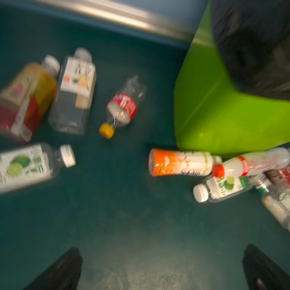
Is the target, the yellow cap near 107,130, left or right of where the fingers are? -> Left
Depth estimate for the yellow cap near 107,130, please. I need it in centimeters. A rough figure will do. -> 37 centimeters
